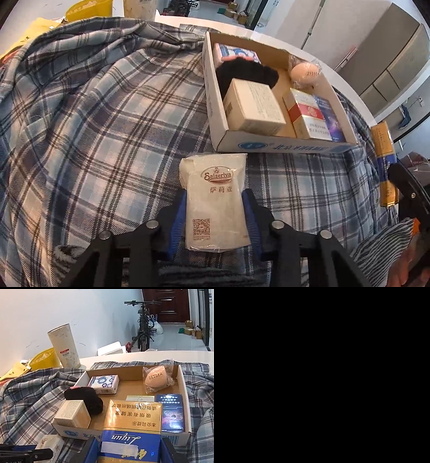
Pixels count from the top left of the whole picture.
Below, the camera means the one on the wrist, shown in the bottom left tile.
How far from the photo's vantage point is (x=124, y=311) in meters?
2.310

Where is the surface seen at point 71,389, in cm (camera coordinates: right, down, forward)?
(-7.0, 2.4, 28.6)

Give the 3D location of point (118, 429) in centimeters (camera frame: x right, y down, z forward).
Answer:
(0.8, 4.0, 10.5)

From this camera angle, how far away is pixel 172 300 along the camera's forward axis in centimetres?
328.8

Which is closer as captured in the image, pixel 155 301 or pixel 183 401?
pixel 183 401

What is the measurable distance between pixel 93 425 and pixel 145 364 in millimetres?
250

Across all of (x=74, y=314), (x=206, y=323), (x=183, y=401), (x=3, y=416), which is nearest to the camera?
(x=183, y=401)

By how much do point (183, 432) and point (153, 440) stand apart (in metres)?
0.104

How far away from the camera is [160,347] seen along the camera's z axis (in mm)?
2349

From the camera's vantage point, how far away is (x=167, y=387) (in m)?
0.304

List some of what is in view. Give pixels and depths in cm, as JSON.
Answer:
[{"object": "tall paper cylinder", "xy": [64, 345], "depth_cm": 48.6}, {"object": "gold-and-blue cigarette pack", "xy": [131, 434], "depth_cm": 10.0}, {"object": "patterned box", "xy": [103, 384], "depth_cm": 34.1}, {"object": "bicycle", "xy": [144, 324], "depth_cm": 231.6}, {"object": "yellow bin", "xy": [44, 360], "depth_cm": 50.0}]

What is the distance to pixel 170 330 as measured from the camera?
3084 millimetres

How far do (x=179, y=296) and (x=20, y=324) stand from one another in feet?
12.450

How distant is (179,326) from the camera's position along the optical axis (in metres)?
3.256

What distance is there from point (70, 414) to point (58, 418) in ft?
0.076

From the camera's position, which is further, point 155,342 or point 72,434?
point 155,342

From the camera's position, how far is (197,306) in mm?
2334

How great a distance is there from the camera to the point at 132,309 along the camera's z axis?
2703 mm
